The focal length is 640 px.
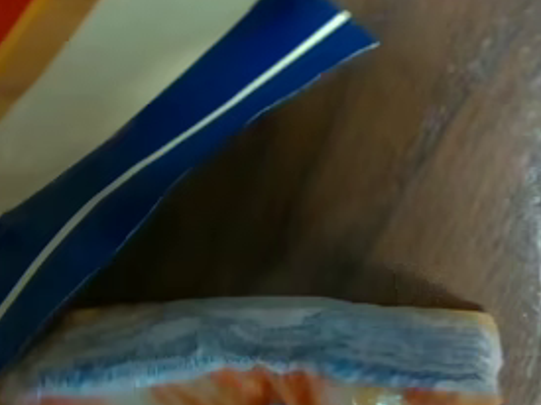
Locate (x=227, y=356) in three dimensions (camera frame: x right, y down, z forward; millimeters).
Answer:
(-6, 21, 87)

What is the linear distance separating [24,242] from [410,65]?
2.17 inches

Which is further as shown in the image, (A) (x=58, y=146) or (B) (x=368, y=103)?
(B) (x=368, y=103)

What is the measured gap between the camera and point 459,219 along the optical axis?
0.312ft

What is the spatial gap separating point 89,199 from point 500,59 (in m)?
0.058

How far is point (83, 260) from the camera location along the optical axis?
8.3 cm

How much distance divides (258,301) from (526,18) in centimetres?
5.7

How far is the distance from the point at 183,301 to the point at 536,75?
0.211 feet

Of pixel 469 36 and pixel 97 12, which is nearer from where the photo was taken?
pixel 97 12

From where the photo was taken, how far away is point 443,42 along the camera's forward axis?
0.293 ft

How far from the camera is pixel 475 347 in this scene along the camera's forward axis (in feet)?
0.274

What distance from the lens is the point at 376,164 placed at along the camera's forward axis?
0.316 feet

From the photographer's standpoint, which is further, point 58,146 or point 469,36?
point 469,36

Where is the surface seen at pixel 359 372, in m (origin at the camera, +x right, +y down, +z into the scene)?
(0.011, 0.021, 0.079)

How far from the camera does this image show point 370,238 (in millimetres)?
99

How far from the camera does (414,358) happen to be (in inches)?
3.14

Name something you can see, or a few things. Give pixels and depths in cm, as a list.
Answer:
- orange packet (384, 374): 7.8 cm

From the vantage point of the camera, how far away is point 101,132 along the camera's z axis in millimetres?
65
